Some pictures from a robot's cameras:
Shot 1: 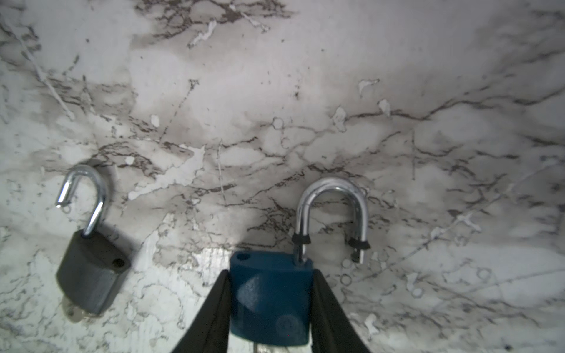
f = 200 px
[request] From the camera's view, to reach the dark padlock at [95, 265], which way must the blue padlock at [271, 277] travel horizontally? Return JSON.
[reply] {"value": "left"}
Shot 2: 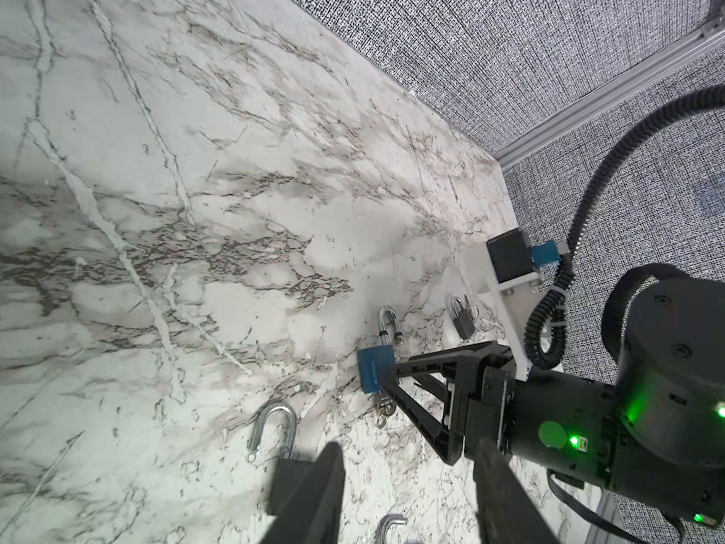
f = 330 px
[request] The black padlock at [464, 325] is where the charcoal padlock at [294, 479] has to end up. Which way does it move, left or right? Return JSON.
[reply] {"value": "right"}
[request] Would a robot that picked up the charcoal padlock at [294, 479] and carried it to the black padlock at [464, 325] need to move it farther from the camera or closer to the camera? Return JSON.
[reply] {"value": "farther"}
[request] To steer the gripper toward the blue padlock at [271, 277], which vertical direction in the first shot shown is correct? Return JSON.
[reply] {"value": "up"}
